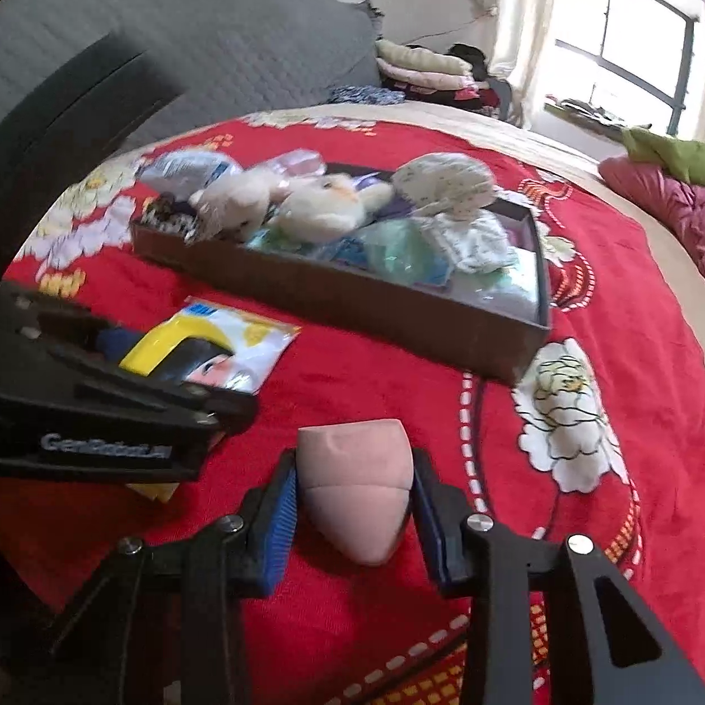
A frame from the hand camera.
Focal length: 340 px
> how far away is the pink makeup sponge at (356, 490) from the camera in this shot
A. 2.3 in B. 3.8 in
B
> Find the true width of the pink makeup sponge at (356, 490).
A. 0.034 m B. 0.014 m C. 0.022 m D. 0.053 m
A
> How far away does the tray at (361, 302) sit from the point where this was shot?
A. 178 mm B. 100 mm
A
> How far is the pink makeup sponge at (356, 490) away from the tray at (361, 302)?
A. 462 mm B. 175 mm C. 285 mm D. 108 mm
D
